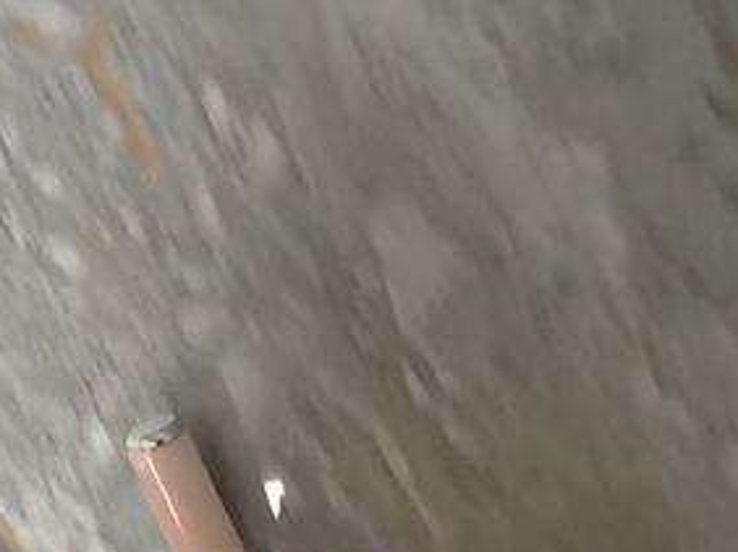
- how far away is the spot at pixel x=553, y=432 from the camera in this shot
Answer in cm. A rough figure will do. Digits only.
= 9
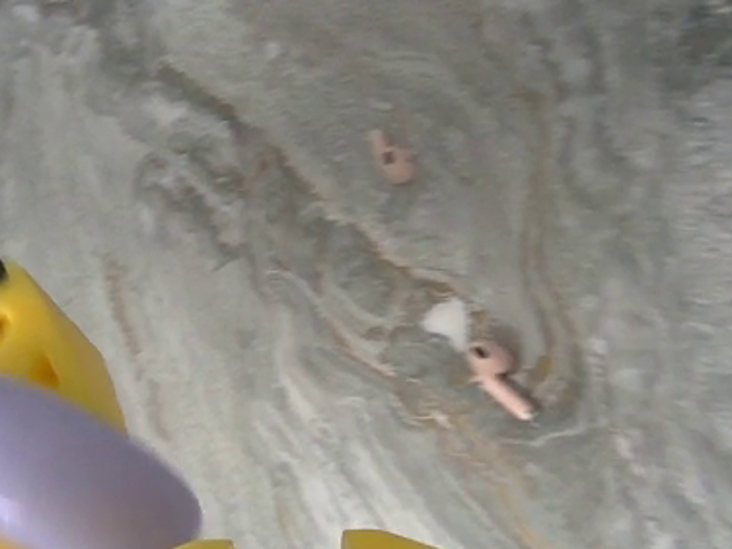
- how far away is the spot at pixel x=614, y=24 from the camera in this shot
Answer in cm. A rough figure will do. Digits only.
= 29
